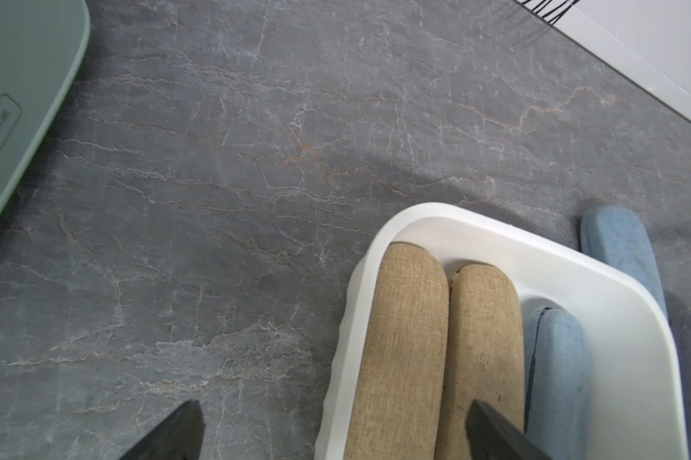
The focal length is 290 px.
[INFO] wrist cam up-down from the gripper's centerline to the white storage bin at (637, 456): down 134 millimetres
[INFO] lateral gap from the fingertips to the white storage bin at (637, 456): right 217 millimetres
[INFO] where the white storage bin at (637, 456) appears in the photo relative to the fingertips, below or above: below
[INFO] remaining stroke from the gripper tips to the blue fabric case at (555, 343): 106 millimetres
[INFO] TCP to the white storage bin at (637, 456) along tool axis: 61 millimetres
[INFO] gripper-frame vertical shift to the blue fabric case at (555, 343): down 76 millimetres
